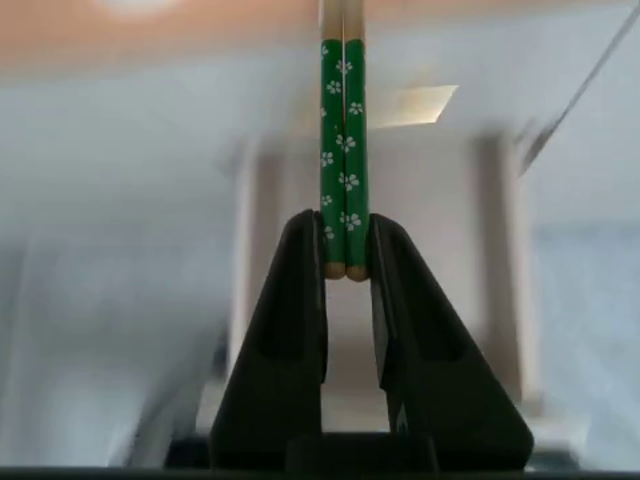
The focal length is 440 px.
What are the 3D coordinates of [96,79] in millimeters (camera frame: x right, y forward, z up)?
(-211, 403, 152)

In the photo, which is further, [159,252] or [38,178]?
[159,252]

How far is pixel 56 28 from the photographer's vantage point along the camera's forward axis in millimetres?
328

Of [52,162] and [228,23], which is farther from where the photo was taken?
[52,162]

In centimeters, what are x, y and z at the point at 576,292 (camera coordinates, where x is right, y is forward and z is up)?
(54.0, 91.9, -11.1)

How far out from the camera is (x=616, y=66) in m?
0.382

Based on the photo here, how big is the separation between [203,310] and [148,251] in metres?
0.214

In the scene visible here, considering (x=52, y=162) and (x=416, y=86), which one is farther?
(x=52, y=162)

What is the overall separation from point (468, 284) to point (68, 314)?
1034 millimetres

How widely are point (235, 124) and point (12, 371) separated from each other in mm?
1126

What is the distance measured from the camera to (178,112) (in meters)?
0.468

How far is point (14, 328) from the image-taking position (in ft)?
3.858

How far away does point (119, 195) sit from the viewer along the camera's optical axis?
0.781m

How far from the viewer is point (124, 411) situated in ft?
3.598

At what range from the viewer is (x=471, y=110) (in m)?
0.459

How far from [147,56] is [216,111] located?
0.345 feet

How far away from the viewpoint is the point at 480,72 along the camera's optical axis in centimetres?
39.1
